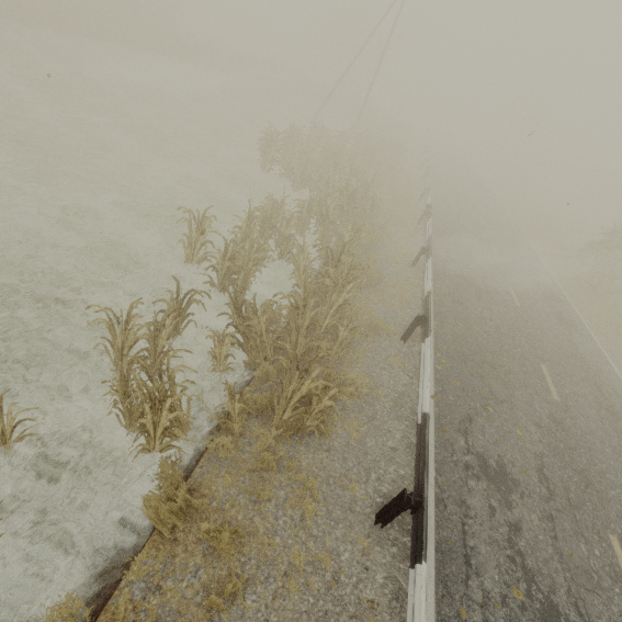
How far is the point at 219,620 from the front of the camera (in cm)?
394

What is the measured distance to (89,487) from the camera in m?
4.90

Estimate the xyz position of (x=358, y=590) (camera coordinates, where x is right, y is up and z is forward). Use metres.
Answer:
(0.63, -3.75, 4.67)

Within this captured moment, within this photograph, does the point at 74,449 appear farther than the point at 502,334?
No

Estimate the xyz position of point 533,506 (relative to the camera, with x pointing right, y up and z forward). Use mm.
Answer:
(4088, -3593, 6509)

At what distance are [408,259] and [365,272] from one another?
3939mm

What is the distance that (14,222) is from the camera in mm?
8557

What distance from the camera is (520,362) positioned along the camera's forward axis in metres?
10.4

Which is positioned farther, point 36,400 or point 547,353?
point 547,353

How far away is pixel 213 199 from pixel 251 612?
1260cm

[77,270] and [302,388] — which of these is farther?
[77,270]

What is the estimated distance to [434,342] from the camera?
32.1 feet

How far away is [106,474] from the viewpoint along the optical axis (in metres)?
5.10

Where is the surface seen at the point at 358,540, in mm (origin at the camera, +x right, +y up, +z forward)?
(693, -3396, 5170)

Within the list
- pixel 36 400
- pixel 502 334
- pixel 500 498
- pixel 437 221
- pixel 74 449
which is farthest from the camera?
pixel 437 221

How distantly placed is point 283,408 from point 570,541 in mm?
5564

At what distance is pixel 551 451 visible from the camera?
7.85 meters

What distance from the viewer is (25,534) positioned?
4269mm

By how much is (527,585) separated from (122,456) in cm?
648

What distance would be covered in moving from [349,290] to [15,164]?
35.6 feet

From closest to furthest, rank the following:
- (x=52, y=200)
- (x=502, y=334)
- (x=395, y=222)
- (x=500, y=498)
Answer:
(x=500, y=498)
(x=52, y=200)
(x=502, y=334)
(x=395, y=222)

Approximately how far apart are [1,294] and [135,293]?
7.94 feet

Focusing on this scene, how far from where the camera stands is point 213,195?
1366cm
